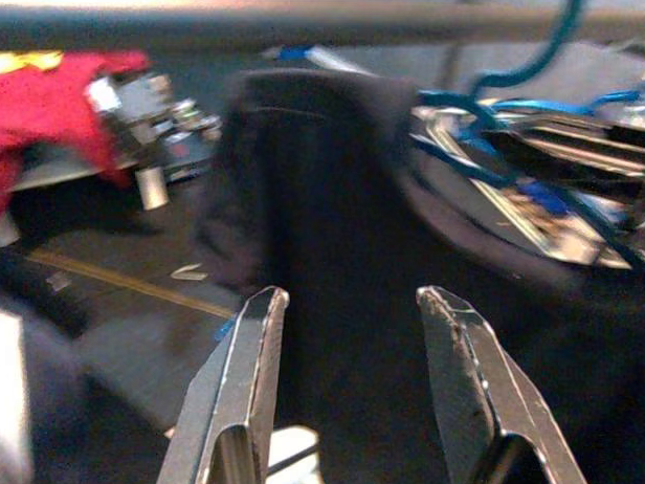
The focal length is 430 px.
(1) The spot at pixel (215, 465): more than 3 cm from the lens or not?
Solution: Yes.
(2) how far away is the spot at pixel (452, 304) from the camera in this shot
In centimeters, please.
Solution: I'd say 9.6 cm.
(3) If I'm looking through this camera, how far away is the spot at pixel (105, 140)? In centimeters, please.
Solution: That's 105.4 cm.
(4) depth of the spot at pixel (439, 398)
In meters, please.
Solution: Roughly 0.094 m from the viewpoint.
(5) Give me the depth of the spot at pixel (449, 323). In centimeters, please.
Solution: 8.9 cm from the camera.
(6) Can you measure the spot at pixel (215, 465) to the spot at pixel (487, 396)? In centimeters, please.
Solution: Best guess: 4.5 cm.
